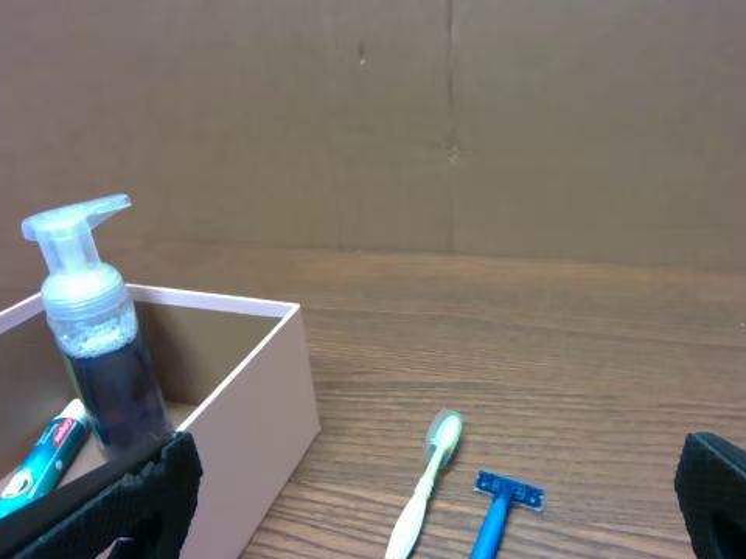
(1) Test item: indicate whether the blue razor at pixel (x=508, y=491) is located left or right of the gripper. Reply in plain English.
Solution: The side of the gripper that the blue razor at pixel (x=508, y=491) is on is the right.
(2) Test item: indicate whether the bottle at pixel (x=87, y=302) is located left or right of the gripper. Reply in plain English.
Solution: The side of the gripper that the bottle at pixel (x=87, y=302) is on is the left.
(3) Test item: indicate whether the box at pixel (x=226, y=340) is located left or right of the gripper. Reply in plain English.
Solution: The side of the gripper that the box at pixel (x=226, y=340) is on is the left.
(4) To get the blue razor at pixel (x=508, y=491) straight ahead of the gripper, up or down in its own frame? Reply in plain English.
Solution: To aim directly at the blue razor at pixel (x=508, y=491), the end effector must shift, in its own frame, down.
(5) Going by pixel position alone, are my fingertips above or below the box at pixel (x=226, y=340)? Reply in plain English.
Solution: The fingertips appear below the box at pixel (x=226, y=340) in the photo.
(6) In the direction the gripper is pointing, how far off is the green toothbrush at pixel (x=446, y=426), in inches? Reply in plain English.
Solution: The forward distance from the fingertips along the tool axis to the green toothbrush at pixel (x=446, y=426) is 8 in.
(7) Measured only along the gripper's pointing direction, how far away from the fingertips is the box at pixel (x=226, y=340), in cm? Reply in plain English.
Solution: The gripper's remaining advance to be level with the box at pixel (x=226, y=340) is 23 cm.
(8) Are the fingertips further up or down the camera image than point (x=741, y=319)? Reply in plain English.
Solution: The fingertips are further down in the camera image.
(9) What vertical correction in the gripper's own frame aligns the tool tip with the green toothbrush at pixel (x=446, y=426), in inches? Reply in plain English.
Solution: The up/down offset of the green toothbrush at pixel (x=446, y=426) from the tool axis, in gripper coordinates, is 6 in down.
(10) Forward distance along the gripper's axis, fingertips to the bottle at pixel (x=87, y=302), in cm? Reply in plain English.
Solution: Counting only the direction the gripper points, the bottle at pixel (x=87, y=302) is ahead of the jaw tips by 19 cm.
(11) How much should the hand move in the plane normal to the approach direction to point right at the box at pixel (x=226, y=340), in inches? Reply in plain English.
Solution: In the end effector's frame, pointing the fingers straight at the box at pixel (x=226, y=340) calls for a shift of 6 in left and 4 in down.
